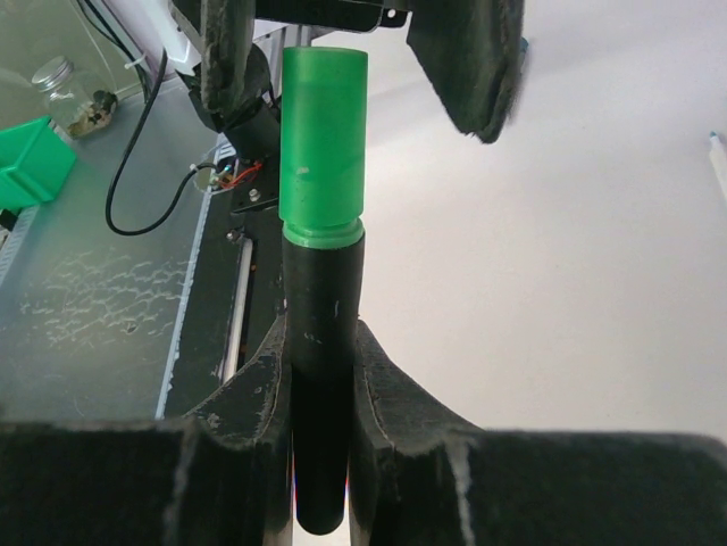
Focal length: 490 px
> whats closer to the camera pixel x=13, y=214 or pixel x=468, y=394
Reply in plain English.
Pixel x=468, y=394 is closer.
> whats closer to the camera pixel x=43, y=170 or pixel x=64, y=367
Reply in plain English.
Pixel x=64, y=367 is closer.
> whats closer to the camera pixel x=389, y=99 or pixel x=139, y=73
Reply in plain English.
Pixel x=389, y=99 is closer.
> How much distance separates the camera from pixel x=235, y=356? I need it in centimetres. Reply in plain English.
Maybe 44.6 cm.
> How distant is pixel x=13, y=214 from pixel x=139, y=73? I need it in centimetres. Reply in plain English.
~31.3 cm
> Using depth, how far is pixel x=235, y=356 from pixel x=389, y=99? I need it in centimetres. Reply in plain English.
Best guess: 35.2 cm.
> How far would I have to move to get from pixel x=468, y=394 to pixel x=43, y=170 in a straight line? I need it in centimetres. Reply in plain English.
My estimate is 71.5 cm.
